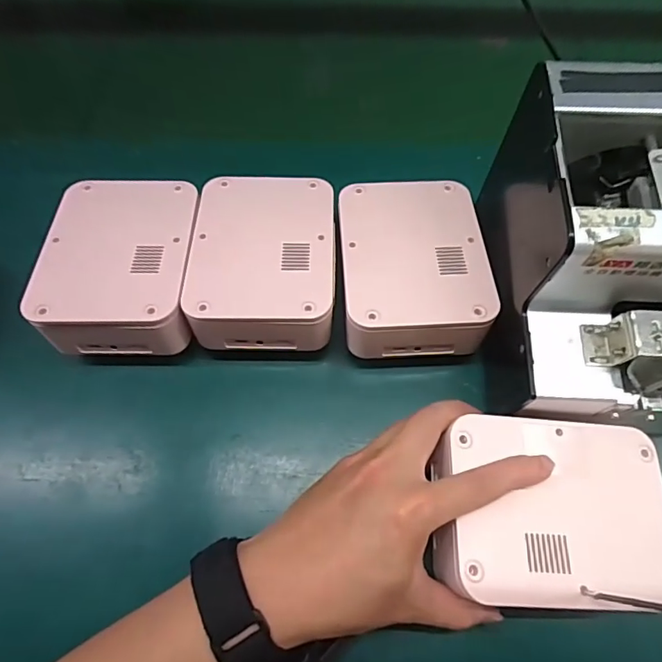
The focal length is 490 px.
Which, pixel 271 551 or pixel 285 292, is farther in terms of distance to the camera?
pixel 285 292

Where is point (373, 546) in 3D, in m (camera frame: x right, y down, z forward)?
(0.021, 0.104, 0.234)

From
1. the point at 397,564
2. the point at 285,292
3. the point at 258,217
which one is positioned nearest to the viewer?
the point at 397,564

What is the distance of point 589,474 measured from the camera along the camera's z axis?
28.1 cm

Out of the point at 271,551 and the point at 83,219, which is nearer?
the point at 271,551

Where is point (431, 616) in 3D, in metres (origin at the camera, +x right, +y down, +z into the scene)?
(0.052, 0.148, 0.252)

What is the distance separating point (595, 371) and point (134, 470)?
29.5 centimetres

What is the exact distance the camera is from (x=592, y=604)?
9.72 inches

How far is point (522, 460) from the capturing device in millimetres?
264

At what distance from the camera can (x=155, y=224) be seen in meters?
0.341

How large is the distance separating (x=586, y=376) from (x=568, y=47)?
1.413ft

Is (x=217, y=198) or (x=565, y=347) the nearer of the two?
(x=565, y=347)

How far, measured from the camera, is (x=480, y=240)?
1.104 feet

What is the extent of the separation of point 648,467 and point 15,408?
422 millimetres

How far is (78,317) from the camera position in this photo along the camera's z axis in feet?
0.995

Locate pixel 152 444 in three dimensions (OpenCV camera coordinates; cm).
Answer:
(-12.4, 7.9, 33.8)

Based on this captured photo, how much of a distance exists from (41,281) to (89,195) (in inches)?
3.17

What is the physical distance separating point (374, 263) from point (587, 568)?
21.4 centimetres

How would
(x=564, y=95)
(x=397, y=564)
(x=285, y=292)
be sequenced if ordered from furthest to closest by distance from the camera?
(x=285, y=292), (x=564, y=95), (x=397, y=564)

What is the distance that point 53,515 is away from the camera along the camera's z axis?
0.320 metres

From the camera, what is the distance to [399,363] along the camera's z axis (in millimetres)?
364

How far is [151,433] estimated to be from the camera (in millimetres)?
341

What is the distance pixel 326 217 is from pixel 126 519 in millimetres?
243
